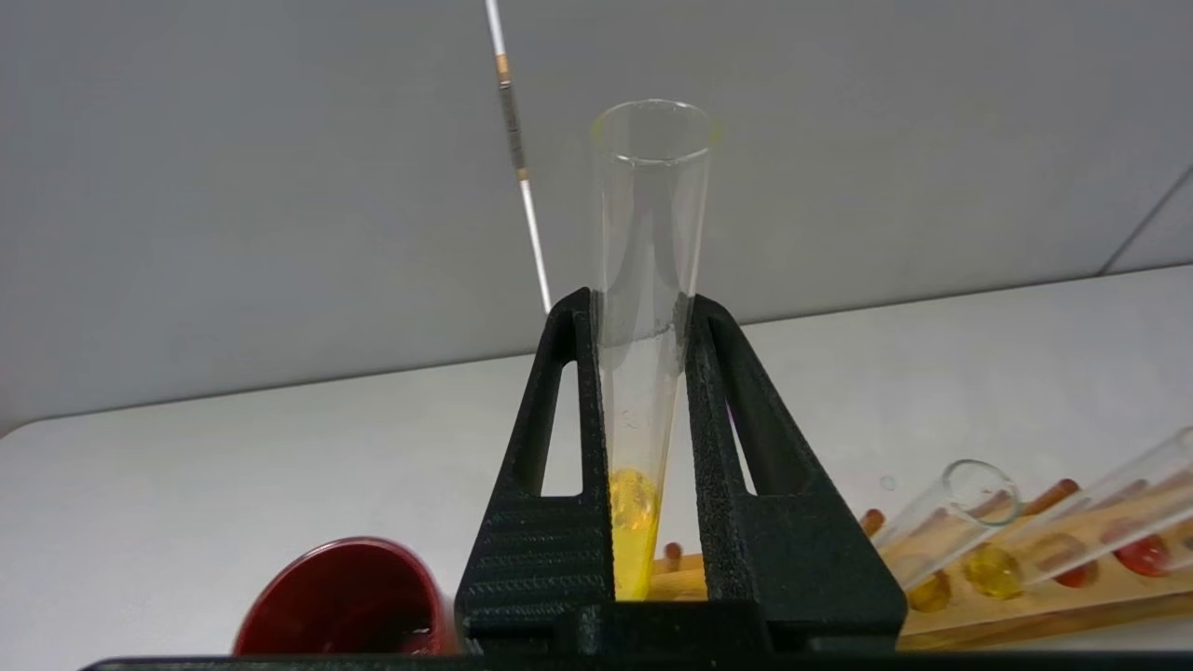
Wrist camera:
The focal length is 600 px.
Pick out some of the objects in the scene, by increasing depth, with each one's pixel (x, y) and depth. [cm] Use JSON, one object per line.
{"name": "wooden test tube rack", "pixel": [971, 619], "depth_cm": 22.5}
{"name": "red cup", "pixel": [357, 595], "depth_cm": 28.3}

